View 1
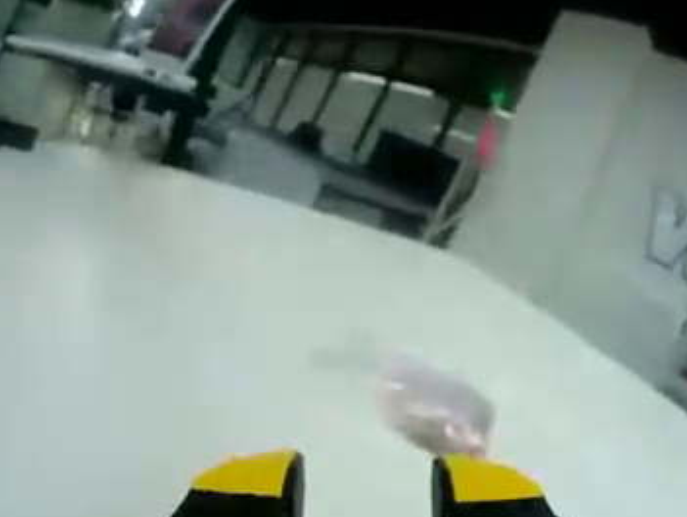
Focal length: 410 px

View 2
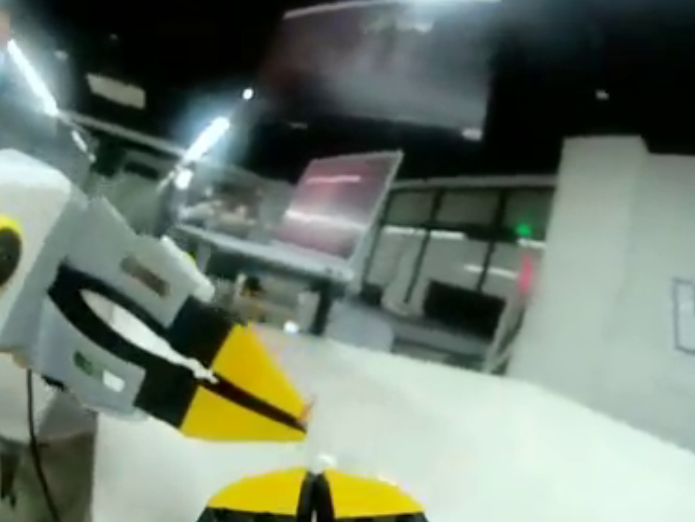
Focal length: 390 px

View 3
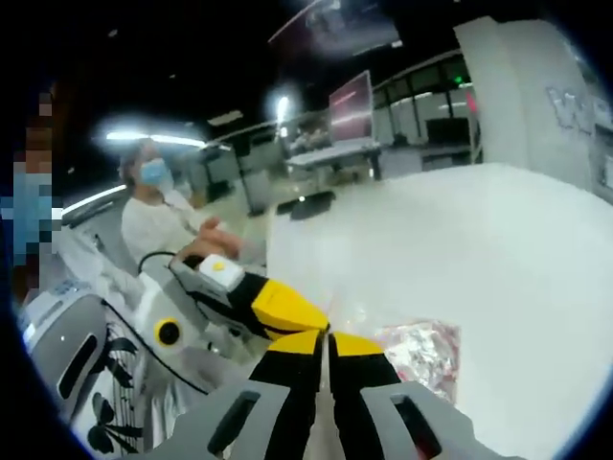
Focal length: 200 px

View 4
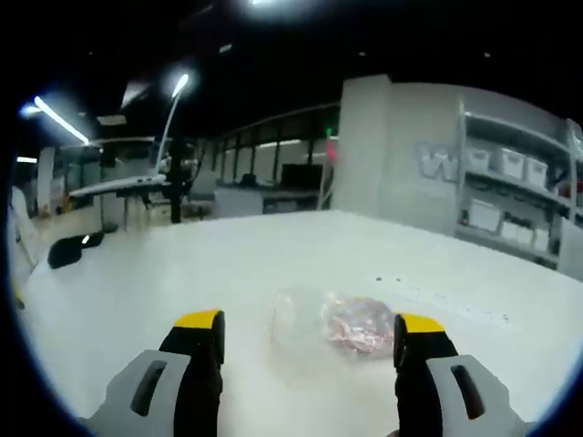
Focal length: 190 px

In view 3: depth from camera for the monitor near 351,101 approx. 22.9 inches
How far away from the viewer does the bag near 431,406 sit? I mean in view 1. approx. 9.6 inches
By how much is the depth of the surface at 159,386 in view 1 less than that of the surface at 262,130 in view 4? 156.5 inches
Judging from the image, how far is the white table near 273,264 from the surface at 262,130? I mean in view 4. approx. 181.6 inches
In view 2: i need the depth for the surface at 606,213 approx. 94.0 inches
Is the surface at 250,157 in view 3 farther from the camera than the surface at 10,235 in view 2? yes
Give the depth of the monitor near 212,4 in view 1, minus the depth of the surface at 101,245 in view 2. 13.3 inches
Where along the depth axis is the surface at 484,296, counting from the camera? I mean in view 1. approx. 28.8 inches
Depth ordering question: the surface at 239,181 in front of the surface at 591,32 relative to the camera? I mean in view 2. no
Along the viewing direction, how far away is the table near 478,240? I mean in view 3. approx. 9.3 inches
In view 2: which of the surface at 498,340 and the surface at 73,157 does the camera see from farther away the surface at 73,157
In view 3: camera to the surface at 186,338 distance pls approx. 5.0 inches
